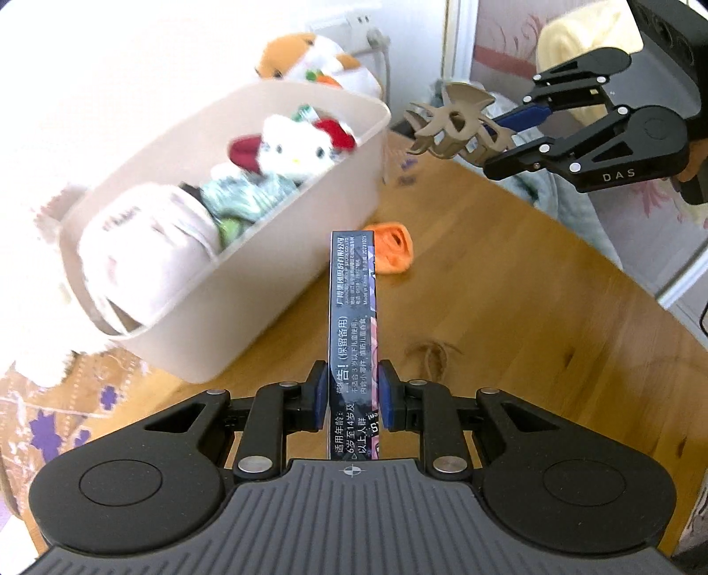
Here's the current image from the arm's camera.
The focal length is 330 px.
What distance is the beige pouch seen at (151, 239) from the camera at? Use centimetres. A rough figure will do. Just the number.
16
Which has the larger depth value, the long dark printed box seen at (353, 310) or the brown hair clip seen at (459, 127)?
brown hair clip
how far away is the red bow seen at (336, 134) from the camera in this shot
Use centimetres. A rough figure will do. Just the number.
24
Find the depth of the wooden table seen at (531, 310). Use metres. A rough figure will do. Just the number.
0.32
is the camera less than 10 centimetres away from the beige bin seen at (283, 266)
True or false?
false
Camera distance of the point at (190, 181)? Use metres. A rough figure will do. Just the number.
0.34
